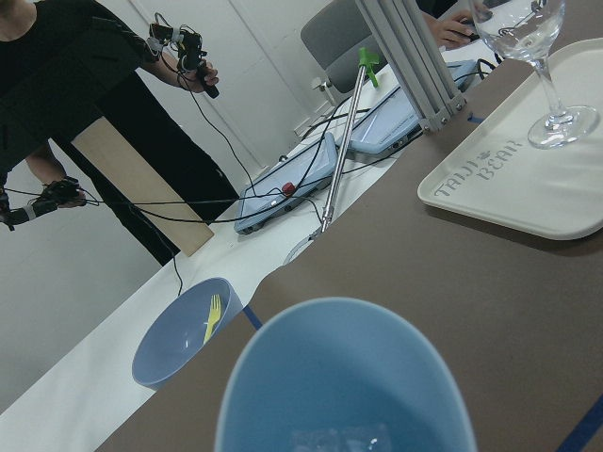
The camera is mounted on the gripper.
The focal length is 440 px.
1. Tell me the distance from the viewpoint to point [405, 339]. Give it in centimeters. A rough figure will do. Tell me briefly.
The distance between the lens and point [405, 339] is 20 cm.
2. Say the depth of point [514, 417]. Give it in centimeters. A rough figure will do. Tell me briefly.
The camera sees point [514, 417] at a depth of 29 cm.
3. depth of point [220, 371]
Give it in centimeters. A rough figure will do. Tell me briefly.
The z-distance from the camera to point [220, 371] is 51 cm.
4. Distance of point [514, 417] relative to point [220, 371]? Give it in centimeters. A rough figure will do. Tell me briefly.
Measured point to point, point [220, 371] and point [514, 417] are 33 cm apart.
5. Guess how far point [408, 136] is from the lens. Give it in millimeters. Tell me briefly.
Point [408, 136] is at a depth of 860 mm.
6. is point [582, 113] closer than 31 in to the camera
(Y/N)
Y
